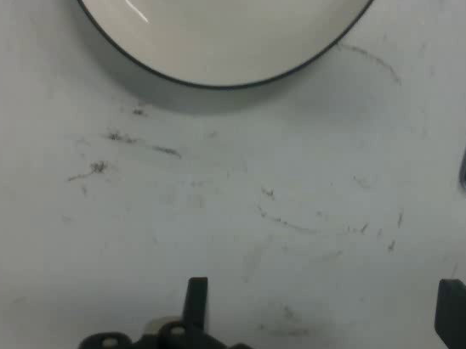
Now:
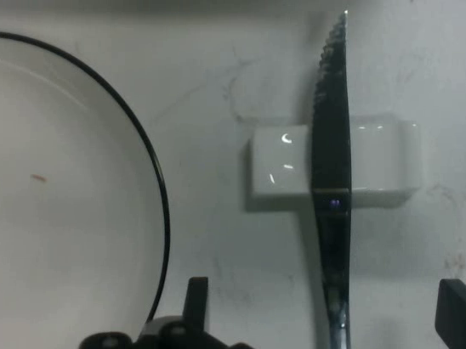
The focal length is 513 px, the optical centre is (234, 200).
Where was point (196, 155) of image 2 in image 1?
out of view
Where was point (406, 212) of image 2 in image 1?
out of view
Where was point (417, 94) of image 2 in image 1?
out of view
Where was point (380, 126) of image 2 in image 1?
out of view
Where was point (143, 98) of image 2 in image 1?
out of view
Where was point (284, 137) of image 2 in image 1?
out of view
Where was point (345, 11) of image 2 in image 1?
out of view
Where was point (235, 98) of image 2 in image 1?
out of view
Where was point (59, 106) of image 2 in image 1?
out of view
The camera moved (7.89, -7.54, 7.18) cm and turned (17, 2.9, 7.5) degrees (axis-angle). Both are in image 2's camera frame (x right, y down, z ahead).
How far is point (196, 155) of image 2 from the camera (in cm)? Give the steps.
In image 1: out of view, so can't triangulate
Depth by eye ≈ 23.6 cm
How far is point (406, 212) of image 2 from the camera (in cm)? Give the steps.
In image 1: out of view, so can't triangulate
Depth by eye ≈ 22.4 cm
